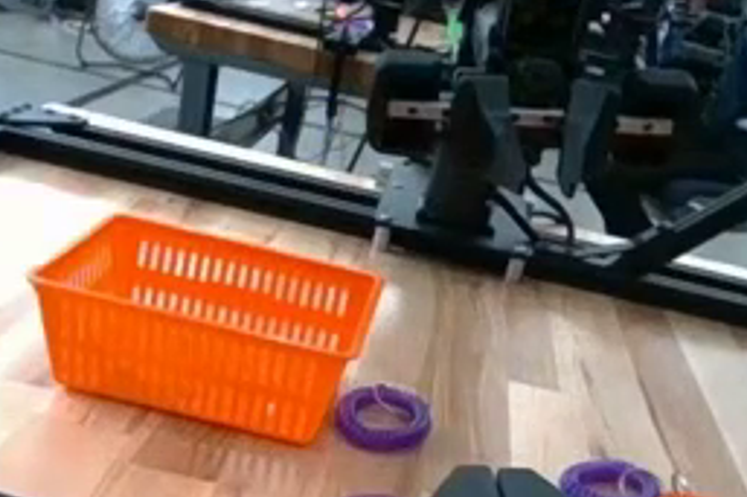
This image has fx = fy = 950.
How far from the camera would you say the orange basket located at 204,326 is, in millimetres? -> approx. 418 millimetres
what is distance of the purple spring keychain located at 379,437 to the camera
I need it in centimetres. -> approx. 46.6 centimetres
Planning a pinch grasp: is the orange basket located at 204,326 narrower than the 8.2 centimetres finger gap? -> no
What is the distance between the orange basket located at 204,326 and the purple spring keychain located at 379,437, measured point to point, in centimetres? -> approx. 10.4 centimetres
